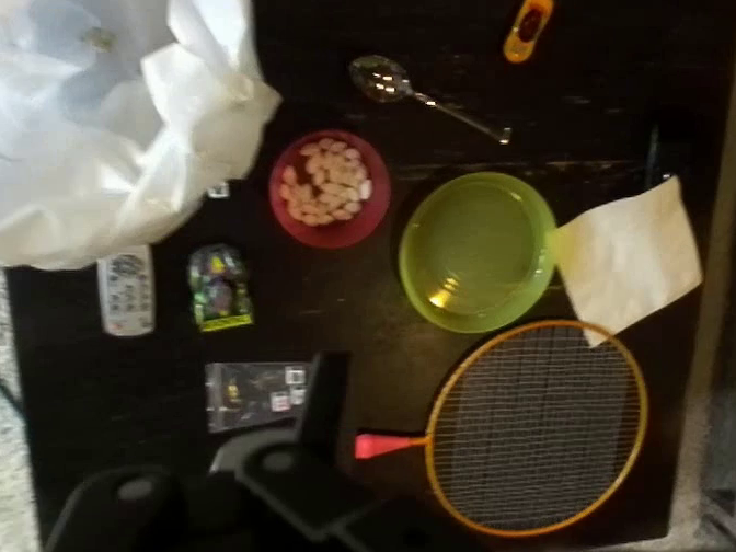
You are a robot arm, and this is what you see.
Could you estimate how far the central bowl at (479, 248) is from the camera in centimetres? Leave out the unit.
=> 92.2
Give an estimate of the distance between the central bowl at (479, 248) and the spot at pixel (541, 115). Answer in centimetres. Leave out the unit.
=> 16.4
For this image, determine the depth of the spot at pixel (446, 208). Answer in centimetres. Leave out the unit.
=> 89.9
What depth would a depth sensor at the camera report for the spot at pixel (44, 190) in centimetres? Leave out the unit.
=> 53.9
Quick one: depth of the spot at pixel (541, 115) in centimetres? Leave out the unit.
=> 88.2
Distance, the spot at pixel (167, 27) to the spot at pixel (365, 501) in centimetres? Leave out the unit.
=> 62.7
